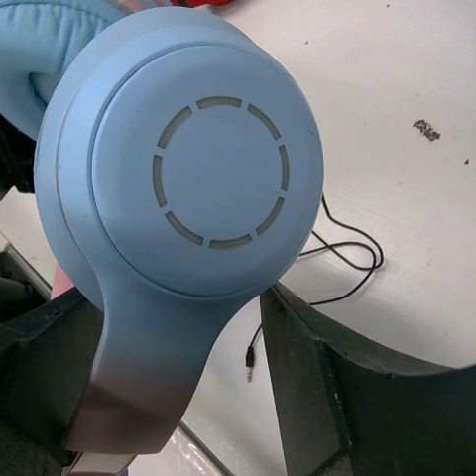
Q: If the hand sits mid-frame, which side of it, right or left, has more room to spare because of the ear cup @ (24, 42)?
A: right
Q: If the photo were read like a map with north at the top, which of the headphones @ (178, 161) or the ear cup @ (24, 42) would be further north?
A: the ear cup
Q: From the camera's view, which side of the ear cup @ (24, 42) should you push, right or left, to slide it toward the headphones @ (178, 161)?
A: left
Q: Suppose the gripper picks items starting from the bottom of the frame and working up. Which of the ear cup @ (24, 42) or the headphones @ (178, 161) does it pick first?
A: the headphones
